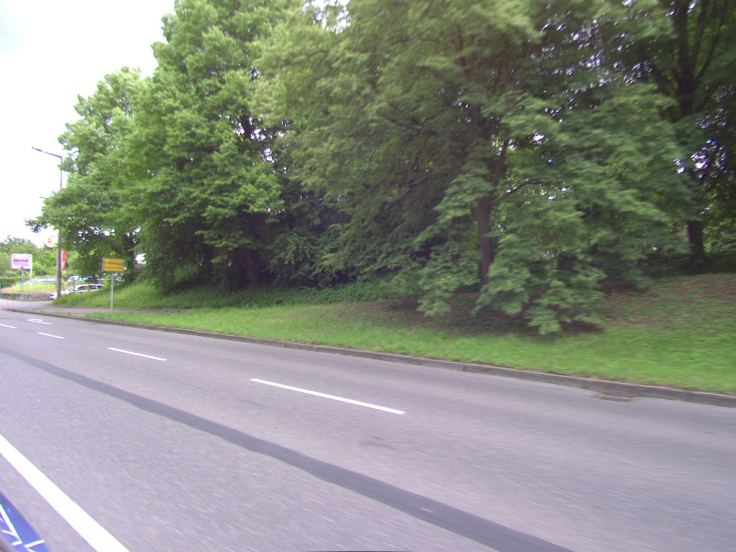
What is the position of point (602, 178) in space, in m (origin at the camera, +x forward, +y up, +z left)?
(10.09, 2.06, -5.11)

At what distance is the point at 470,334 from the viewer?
11116 millimetres

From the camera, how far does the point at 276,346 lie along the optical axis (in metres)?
11.9

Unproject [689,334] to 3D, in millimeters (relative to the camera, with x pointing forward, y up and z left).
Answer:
(9152, -1120, -6334)

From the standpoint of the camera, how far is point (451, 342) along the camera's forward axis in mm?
10118

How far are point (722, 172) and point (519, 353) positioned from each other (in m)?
12.9

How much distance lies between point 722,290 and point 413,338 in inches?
286

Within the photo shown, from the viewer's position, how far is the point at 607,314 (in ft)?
34.6

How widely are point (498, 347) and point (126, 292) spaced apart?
93.1 ft

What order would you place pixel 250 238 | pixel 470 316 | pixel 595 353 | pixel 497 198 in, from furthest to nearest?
pixel 250 238 > pixel 470 316 > pixel 497 198 > pixel 595 353

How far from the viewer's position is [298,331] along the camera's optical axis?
42.3ft

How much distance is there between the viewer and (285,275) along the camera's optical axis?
22.5 m

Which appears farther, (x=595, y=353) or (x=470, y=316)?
(x=470, y=316)

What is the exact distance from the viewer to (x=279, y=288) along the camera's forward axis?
24.8m

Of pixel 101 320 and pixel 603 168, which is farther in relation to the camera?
pixel 101 320

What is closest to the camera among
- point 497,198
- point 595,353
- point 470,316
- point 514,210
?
point 595,353

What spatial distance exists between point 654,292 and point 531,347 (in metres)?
4.34

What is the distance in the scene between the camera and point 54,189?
3208 cm

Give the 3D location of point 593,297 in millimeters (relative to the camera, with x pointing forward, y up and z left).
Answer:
(11867, -546, -5767)

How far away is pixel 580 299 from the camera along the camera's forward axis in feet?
32.1

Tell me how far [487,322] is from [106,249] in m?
29.2

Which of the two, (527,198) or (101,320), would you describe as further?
(101,320)

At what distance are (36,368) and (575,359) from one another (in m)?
9.58
